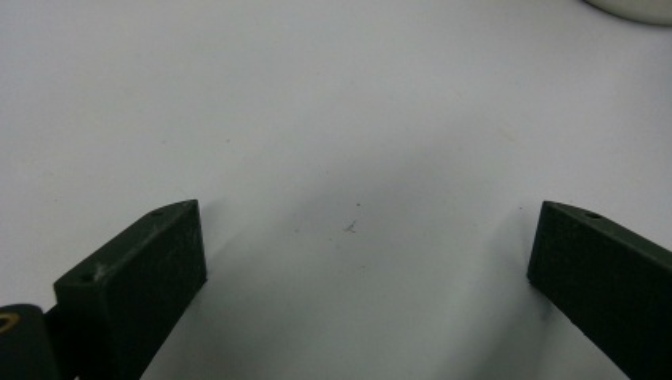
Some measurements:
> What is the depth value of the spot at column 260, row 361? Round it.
9 cm
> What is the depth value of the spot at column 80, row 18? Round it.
15 cm
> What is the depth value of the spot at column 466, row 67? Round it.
13 cm
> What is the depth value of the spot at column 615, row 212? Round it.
11 cm
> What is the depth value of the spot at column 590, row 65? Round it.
13 cm
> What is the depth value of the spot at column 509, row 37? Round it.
14 cm
